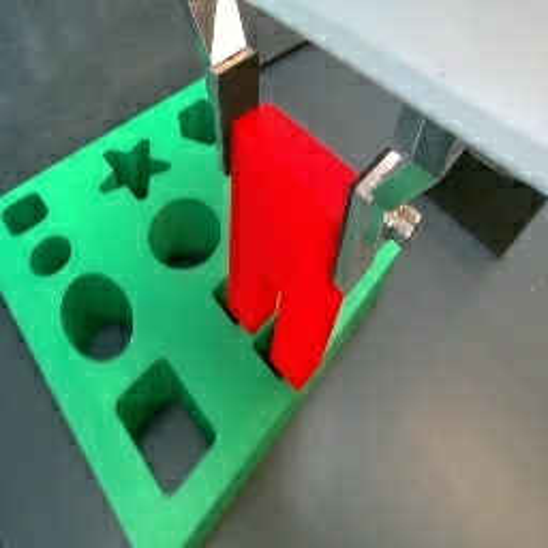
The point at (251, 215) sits 6.2 in from the camera.
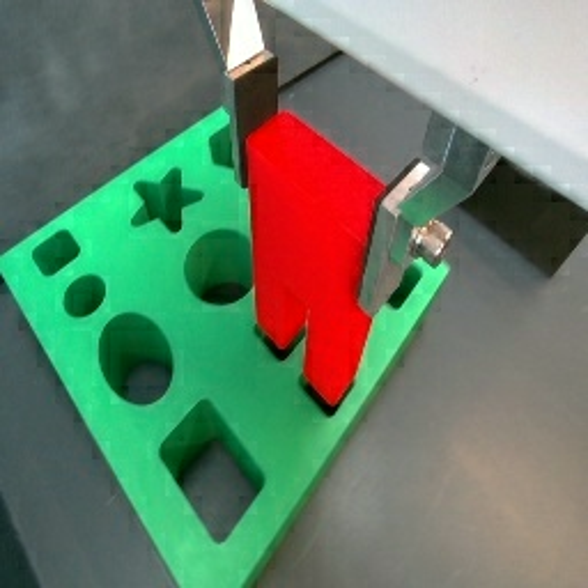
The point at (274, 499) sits 7.4 in from the camera.
